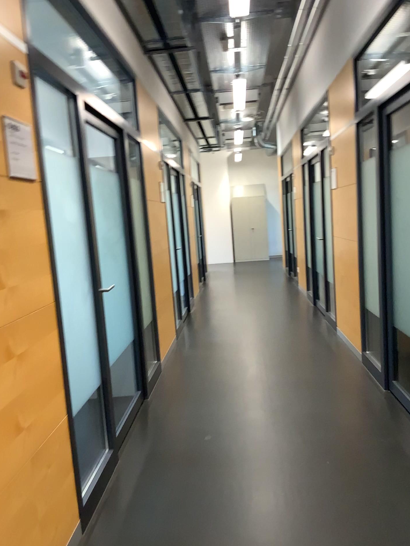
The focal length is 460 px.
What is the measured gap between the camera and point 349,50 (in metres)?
3.66

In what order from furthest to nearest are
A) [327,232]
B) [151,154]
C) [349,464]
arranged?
[327,232] → [151,154] → [349,464]

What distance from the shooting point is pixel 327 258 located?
498cm

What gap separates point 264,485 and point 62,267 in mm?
1479

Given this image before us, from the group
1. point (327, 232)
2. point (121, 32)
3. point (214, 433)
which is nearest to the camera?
point (214, 433)

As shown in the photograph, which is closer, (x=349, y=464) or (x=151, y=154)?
(x=349, y=464)

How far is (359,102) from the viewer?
3.33 meters

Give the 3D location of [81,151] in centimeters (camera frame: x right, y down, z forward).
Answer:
(-68, -67, 255)

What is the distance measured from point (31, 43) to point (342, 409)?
2.80 meters

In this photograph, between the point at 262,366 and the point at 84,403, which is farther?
the point at 262,366

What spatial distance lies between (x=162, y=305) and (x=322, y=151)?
2328 mm

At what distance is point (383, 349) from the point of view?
333 cm

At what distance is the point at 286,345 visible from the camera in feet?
15.5

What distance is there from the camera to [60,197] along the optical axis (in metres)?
2.16

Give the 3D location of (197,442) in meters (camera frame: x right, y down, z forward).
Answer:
(-0.05, 1.05, 2.85)

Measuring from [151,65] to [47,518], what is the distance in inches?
173

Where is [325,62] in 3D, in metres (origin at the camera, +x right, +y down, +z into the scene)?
(1.15, -2.01, 4.41)

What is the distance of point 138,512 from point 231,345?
2.74 meters

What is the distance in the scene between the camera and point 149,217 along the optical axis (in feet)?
13.5

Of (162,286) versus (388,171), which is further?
(162,286)

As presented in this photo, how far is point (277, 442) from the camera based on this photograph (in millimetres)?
2776

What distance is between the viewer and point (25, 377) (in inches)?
65.6

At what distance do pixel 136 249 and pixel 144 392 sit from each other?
122cm
